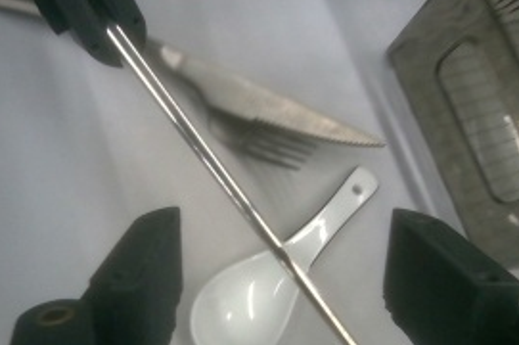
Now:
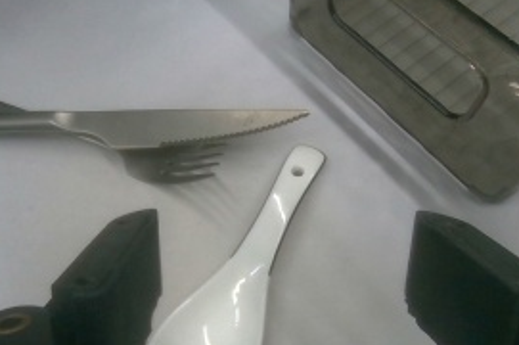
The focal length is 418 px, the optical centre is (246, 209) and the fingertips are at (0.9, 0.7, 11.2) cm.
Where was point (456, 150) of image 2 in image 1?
[479, 218]
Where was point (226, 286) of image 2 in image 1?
[274, 263]
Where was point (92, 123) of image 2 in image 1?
[196, 73]
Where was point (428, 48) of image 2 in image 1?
[501, 138]
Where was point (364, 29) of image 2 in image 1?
[454, 99]
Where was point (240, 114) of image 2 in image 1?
[329, 121]
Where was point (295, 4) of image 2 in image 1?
[400, 38]
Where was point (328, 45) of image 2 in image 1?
[413, 89]
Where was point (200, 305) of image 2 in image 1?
[248, 270]
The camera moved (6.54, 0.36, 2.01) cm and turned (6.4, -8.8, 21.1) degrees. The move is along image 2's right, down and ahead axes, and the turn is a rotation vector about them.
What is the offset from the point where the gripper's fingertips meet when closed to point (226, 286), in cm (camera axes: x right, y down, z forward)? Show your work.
Same point in image 1: (274, 263)
Lens distortion: small
With the camera's turn undone = (274, 263) rotated by (-6.4, 8.8, -21.1) degrees = (367, 286)
Shift in x = 367 - 226 = 141 px
Pixels from centre = 367 - 246 = 121 px
Depth = (focal length * move right - pixels from centre * move ahead) / shift = (418 * 6.54 - 121 * 2.01) / 141 = (2733.72 - 243.21) / 141 = 2490.51 / 141 = 17.7 cm
Right of the camera = (x - centre x) * depth / focal length = (226 - 246) * 17.7 / 418 = -0.8 cm
Down from the camera = (y - centre y) * depth / focal length = (286 - 209) * 17.7 / 418 = 3.3 cm
Offset = (right, down, depth) - fingertips = (-0.8, 3.3, 17.7) - (0.9, 0.7, 11.2) = (-1.7, 2.6, 6.5) cm
Between the fingers? no
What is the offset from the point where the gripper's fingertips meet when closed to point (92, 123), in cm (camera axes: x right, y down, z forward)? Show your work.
Same point in image 1: (196, 73)
Lens distortion: small
With the camera's turn undone = (196, 73) rotated by (-6.4, 8.8, -21.1) degrees = (224, 138)
Shift in x = 224 - 92 = 132 px
Pixels from centre = 224 - 246 = -22 px
Depth = (focal length * move right - pixels from centre * move ahead) / shift = (418 * 6.54 - (-22) * 2.01) / 132 = (2733.72 - (-44.22)) / 132 = 2777.94 / 132 = 21.0 cm
Right of the camera = (x - centre x) * depth / focal length = (92 - 246) * 21.0 / 418 = -7.7 cm
Down from the camera = (y - centre y) * depth / focal length = (123 - 209) * 21.0 / 418 = -4.3 cm
Offset = (right, down, depth) - fingertips = (-7.7, -4.3, 21.0) - (0.9, 0.7, 11.2) = (-8.6, -5.0, 9.8) cm
Between the fingers? no
